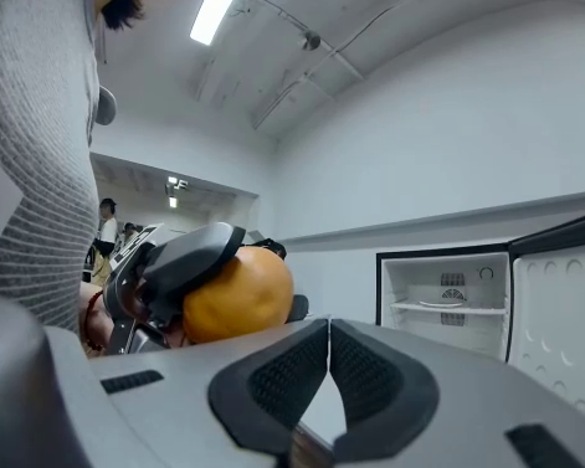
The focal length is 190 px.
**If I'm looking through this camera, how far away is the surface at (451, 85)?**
It's 81.9 cm away.

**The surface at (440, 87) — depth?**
Somewhere near 89.5 cm.

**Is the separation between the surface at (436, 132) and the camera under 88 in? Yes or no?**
yes

